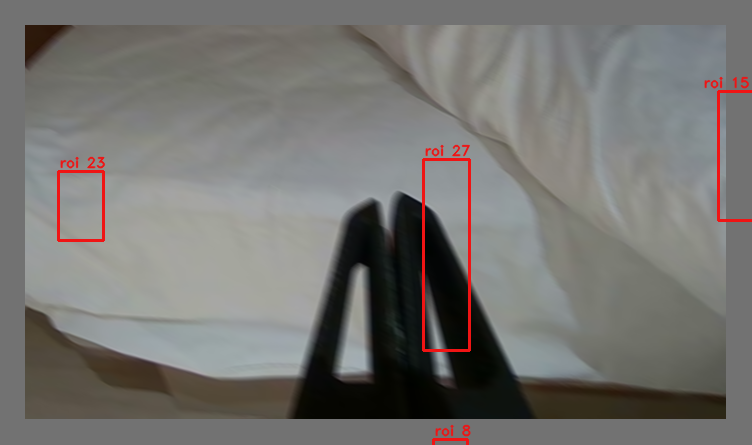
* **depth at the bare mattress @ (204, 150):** 56.4 centimeters.
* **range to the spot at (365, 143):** 56.9 centimeters.
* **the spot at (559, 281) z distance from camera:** 56.2 centimeters.
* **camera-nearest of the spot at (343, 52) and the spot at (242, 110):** The spot at (242, 110).
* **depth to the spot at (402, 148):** 56.4 centimeters.
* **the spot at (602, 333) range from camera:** 59.1 centimeters.
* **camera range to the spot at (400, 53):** 61.9 centimeters.
